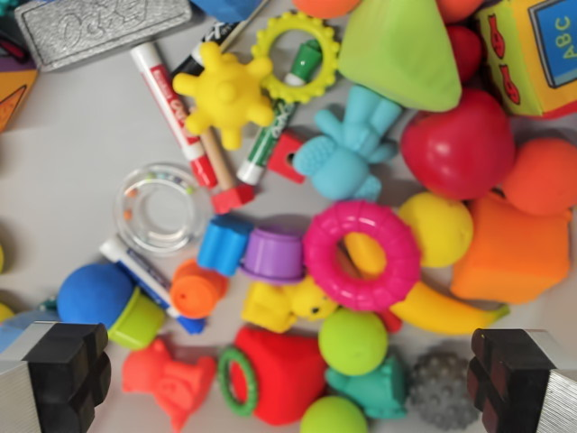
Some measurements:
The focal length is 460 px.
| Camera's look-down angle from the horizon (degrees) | 71 |
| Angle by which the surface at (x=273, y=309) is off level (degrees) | 20 |
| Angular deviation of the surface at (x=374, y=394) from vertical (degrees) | 67 |
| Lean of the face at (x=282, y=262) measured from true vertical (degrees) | 69 |
